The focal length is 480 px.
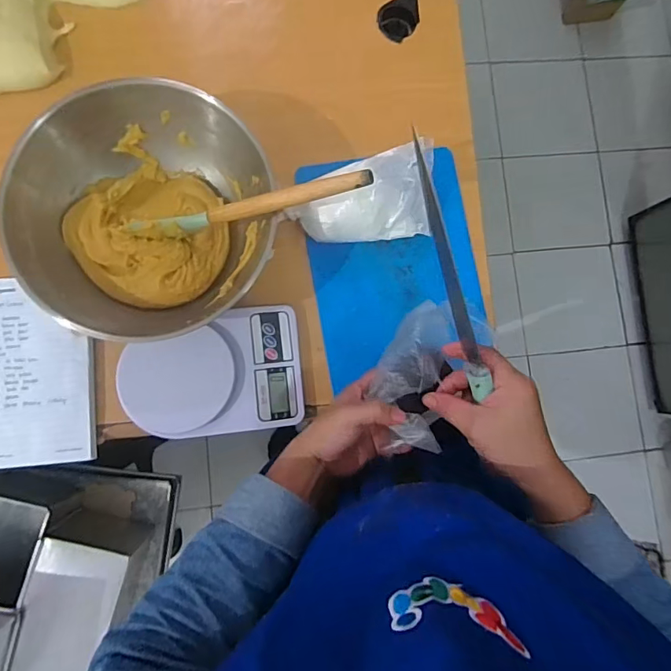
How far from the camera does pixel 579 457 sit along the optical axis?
5.011 ft

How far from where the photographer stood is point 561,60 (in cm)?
139.9

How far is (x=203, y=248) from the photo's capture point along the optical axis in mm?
540

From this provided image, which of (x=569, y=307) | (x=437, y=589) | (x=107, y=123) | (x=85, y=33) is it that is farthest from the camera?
(x=569, y=307)

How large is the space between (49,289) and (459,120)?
1.681ft

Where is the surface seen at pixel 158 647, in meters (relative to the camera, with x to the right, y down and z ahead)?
(-0.122, 0.215, 0.344)

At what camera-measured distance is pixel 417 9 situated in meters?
0.602

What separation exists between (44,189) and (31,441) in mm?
277

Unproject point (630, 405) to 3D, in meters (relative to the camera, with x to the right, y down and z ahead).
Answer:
(0.868, 0.203, 1.380)

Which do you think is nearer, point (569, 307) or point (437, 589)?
point (437, 589)

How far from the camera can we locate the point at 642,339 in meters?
1.322

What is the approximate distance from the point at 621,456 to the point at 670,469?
0.135 metres

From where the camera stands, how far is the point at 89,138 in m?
0.512

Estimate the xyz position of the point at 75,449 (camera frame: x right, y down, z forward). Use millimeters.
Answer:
(-290, 126, 546)

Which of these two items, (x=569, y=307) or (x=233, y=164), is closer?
(x=233, y=164)

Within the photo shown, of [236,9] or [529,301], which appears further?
[529,301]

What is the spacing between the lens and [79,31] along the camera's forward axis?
57.7cm

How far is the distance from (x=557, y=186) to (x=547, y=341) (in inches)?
19.66

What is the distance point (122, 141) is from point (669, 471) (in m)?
1.525

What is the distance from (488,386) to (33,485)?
0.688m

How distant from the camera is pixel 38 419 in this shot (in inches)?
21.64

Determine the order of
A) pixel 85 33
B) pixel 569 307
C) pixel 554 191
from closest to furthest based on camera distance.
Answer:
pixel 85 33 < pixel 569 307 < pixel 554 191

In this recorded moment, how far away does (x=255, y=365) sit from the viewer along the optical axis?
0.549 m
